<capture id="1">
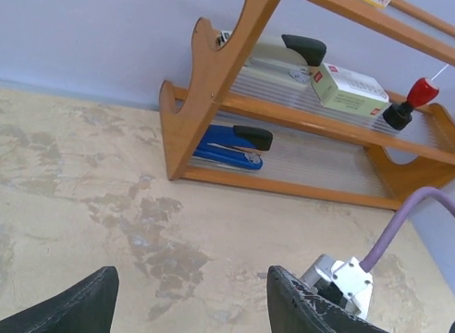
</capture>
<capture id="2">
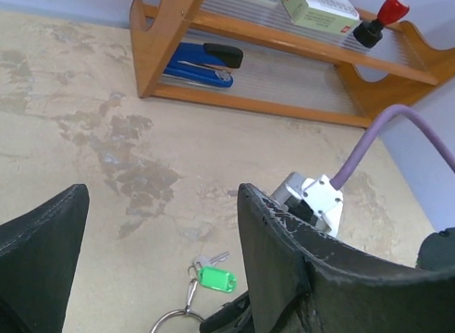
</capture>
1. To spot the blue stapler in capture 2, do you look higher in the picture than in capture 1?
yes
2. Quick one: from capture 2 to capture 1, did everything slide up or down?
down
